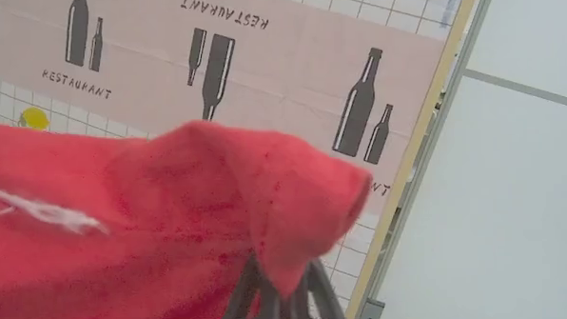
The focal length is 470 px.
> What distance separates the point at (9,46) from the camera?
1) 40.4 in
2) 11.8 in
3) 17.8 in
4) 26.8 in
1)
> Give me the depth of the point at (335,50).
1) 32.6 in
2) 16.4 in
1)
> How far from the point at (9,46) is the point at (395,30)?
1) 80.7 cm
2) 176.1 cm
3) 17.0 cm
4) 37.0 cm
1)
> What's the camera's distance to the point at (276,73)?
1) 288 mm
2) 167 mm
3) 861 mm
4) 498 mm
3)
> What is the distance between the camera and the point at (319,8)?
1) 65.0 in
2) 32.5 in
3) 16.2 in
2)
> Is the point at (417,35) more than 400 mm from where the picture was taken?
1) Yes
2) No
1)
